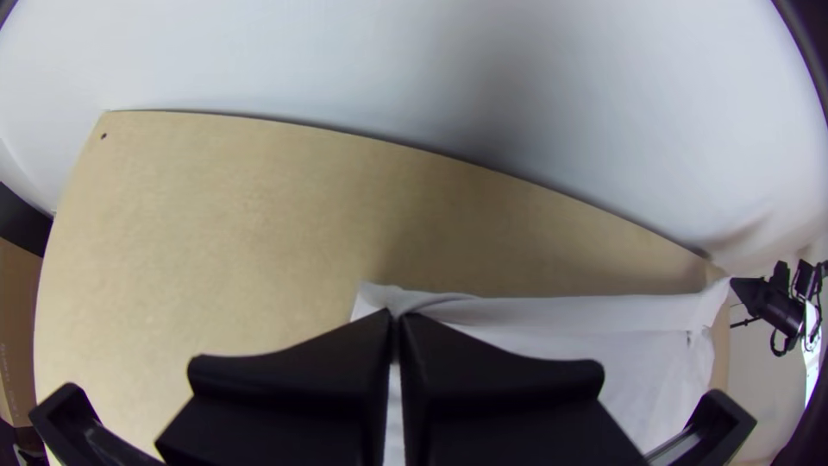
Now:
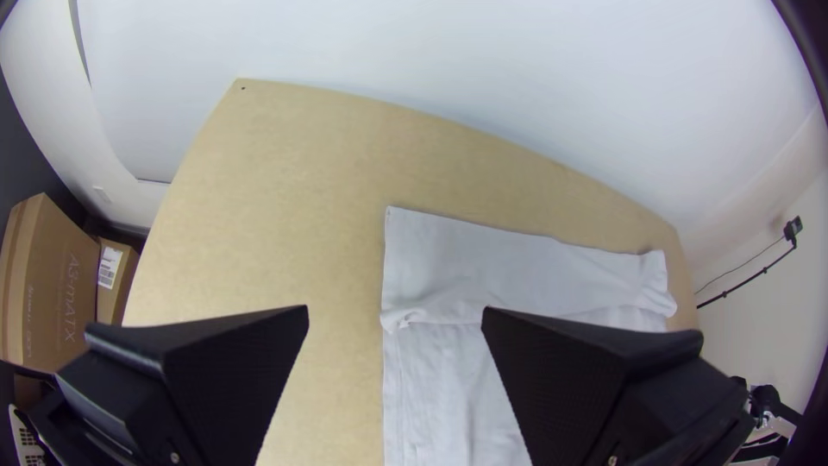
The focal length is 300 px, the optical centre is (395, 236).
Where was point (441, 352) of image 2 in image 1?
out of view
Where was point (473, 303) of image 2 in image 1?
out of view
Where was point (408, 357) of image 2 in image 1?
out of view
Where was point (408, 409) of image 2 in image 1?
out of view
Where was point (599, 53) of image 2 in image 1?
[758, 86]
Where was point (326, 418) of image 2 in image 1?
out of view
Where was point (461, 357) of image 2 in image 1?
out of view
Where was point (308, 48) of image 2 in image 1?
[176, 39]
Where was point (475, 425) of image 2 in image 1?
out of view
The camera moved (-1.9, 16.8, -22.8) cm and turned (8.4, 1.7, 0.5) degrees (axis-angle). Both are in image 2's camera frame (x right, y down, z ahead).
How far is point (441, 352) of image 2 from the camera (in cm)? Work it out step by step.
In image 1: out of view, so can't triangulate
Estimated depth ~ 28.5 cm
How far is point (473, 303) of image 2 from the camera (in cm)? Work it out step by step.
In image 1: out of view, so can't triangulate
Estimated depth ~ 32.1 cm
